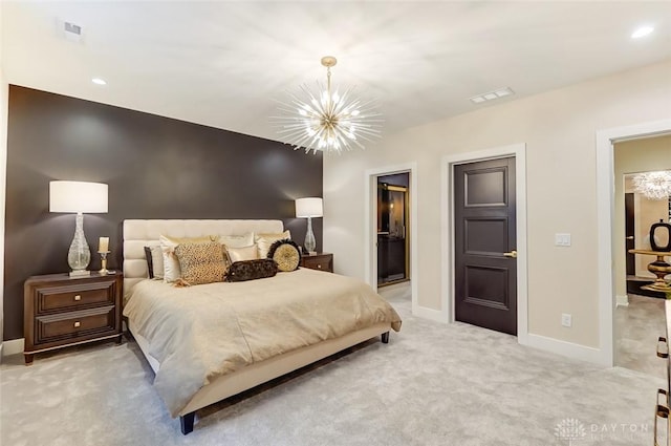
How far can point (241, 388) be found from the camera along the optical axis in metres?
2.10

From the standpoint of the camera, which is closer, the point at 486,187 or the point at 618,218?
the point at 486,187

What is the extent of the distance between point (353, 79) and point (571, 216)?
2.49 m

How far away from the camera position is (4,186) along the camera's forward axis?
291 cm

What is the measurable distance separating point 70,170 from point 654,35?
527 centimetres

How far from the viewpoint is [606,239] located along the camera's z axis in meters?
2.76

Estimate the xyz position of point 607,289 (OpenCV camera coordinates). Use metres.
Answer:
(2.46, 0.60, 2.75)

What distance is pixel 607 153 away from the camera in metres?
2.76

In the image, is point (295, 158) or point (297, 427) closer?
point (297, 427)

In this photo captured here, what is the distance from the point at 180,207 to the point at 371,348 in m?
2.96

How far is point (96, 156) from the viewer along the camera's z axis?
3395mm

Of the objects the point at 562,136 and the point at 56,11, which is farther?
the point at 562,136

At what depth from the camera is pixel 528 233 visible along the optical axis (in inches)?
128

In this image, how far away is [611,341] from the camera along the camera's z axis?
2721mm

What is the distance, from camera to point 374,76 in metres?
2.78

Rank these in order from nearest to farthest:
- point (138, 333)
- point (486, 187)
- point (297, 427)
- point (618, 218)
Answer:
1. point (297, 427)
2. point (138, 333)
3. point (486, 187)
4. point (618, 218)

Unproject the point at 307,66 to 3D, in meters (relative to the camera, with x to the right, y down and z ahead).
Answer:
(-0.24, -1.34, 2.62)

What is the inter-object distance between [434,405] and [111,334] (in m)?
3.09

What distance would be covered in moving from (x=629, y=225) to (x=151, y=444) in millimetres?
7599

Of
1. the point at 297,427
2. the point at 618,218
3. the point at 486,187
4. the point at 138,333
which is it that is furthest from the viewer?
the point at 618,218

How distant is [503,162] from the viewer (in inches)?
138

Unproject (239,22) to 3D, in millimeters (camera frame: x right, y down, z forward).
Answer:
(-642, -1341, 2037)

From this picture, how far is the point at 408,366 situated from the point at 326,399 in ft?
2.81
